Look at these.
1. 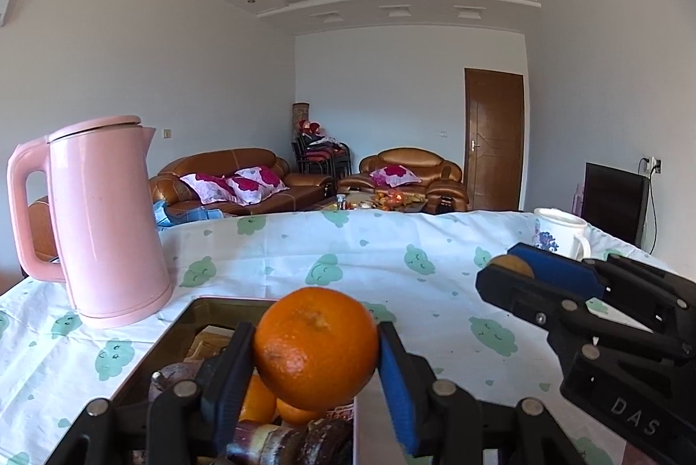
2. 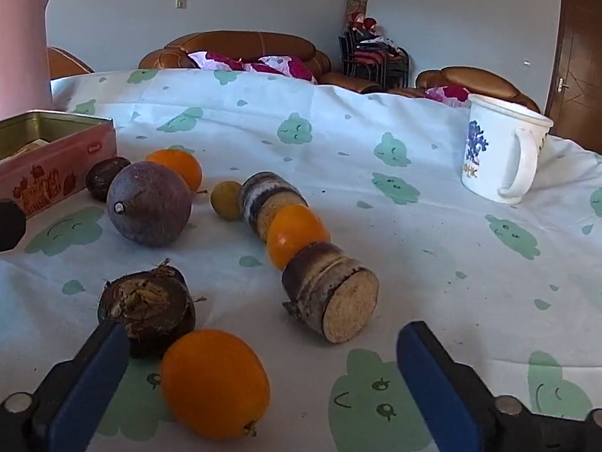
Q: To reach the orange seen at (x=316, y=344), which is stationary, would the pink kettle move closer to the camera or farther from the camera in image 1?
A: Closer.
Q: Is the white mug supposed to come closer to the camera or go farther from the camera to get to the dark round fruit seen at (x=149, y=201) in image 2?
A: Closer.
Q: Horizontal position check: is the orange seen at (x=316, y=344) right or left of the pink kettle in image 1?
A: Right.
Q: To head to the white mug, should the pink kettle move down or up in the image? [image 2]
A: Down.
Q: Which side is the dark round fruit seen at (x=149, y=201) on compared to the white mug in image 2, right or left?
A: Left.
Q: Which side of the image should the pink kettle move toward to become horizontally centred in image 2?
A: Right.
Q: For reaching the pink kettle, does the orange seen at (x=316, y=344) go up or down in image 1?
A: Up.
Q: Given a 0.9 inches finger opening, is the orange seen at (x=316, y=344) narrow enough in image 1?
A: No.
